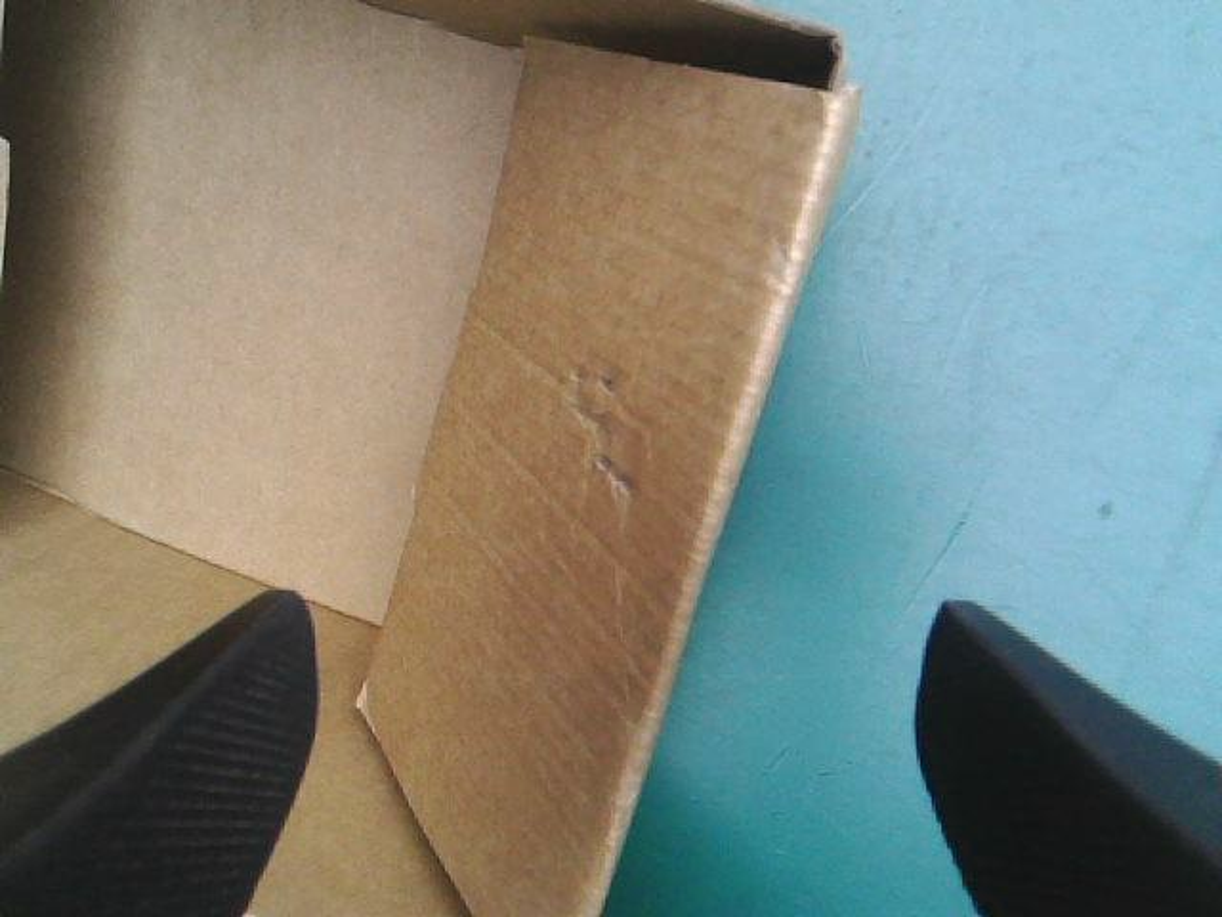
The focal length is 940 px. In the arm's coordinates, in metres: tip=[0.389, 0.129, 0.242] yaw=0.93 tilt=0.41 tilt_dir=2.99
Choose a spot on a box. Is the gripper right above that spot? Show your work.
Box: pixel (396, 310)
Going straight down, the gripper lands at: (662, 601)
Offset right in the picture ≈ -0.100 m
Offset up in the picture ≈ 0.062 m
Picture right, in the arm's axes = (cos(yaw), sin(yaw)) = (cos(0.93), sin(0.93)) = (0.598, 0.802)
Picture up, in the arm's axes = (-sin(yaw), cos(yaw)) = (-0.802, 0.598)
Move = offset right × picture right + offset up × picture up = -0.100 × (0.598, 0.802) + 0.062 × (-0.802, 0.598) = (-0.110, -0.043) m
Goal = tip + move = (0.389, 0.129) + (-0.110, -0.043) = (0.279, 0.086) m
Distance to move = √((-0.110)² + (-0.043)²) = 0.118 m
Lined up (within 0.02 m)? 0.118 ≥ 0.02, so no
